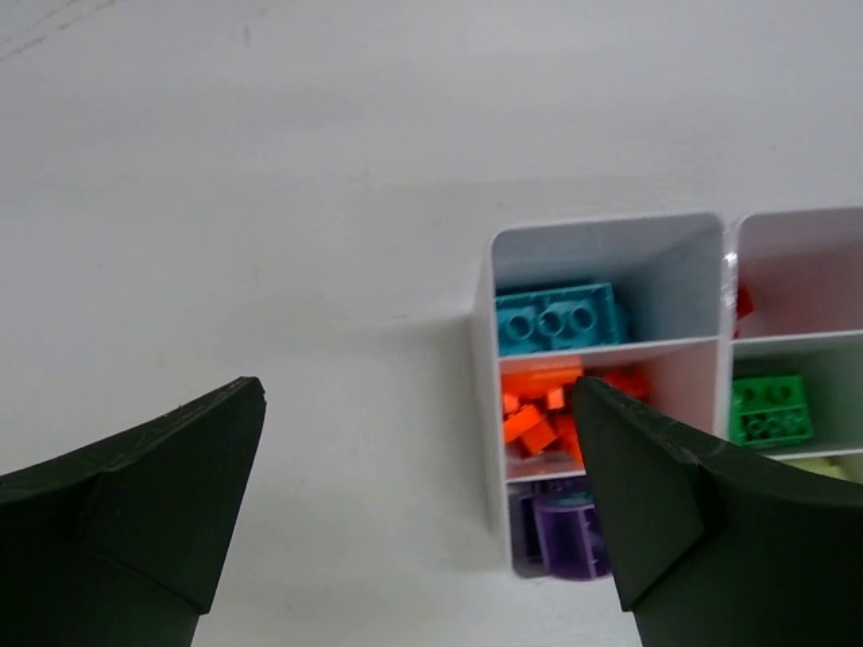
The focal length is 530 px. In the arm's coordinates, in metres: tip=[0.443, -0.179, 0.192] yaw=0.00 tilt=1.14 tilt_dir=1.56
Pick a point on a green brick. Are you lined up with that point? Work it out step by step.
Green brick: pixel (769, 405)
Going straight down, the gripper lands at: (419, 429)
Error right in the image ≈ 0.175 m
Error up in the image ≈ 0.006 m
Image right, in the arm's axes = (cos(yaw), sin(yaw)) = (cos(0.00), sin(0.00)) = (1.000, 0.000)
Image up, in the arm's axes = (-sin(yaw), cos(yaw)) = (0.000, 1.000)
Move = error right × image right + error up × image up = 0.175 × (1.000, 0.000) + 0.006 × (0.000, 1.000) = (0.175, 0.006) m
Target = tip + move = (0.443, -0.179) + (0.175, 0.006) = (0.618, -0.173) m
Length of the move = √(0.175² + 0.006²) = 0.175 m
Lined up (within 0.02 m)? 0.175 ≥ 0.02, so no
